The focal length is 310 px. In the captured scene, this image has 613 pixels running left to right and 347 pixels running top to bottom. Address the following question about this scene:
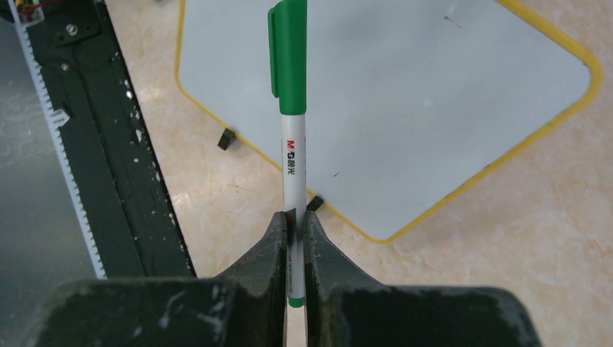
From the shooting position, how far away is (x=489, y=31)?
0.703 ft

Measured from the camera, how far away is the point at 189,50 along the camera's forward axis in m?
0.369

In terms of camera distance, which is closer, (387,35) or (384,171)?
(387,35)

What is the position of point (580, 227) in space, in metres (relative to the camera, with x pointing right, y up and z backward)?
(0.372, -0.070, -0.420)

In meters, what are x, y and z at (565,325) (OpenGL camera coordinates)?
(0.348, -0.202, -0.415)

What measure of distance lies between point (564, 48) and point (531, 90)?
30mm

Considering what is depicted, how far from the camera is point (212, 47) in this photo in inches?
13.81

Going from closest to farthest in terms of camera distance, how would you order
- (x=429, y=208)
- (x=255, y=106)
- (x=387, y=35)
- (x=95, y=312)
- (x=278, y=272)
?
(x=95, y=312), (x=278, y=272), (x=387, y=35), (x=429, y=208), (x=255, y=106)

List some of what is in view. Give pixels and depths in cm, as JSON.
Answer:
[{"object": "marker", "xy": [294, 160], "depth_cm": 12.7}]

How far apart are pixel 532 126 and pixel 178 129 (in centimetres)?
41.1

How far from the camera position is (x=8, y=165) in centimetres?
44.3

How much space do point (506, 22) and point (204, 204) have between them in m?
0.389

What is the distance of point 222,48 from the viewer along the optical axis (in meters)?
0.344

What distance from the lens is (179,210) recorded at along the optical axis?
439 mm

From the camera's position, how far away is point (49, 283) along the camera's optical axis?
0.436 meters

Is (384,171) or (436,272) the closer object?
(384,171)

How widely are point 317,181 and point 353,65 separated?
0.156 meters

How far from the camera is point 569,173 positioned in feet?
1.388
